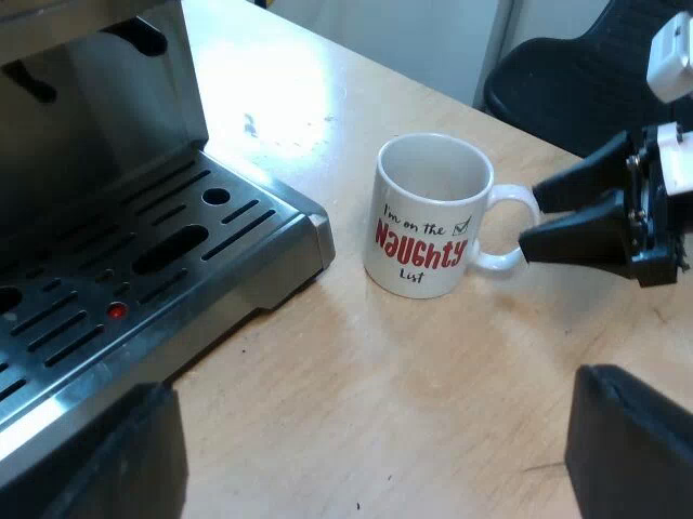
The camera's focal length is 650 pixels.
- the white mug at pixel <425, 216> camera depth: 41.9 cm
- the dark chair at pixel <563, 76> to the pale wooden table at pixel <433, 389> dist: 86.8 cm
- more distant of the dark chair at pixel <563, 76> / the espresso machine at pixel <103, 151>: The dark chair
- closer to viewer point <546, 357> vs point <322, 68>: Point <546, 357>
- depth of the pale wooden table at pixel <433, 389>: 43.2 cm
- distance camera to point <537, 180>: 61.0 cm
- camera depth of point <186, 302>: 39.0 cm
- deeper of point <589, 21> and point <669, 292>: Point <589, 21>
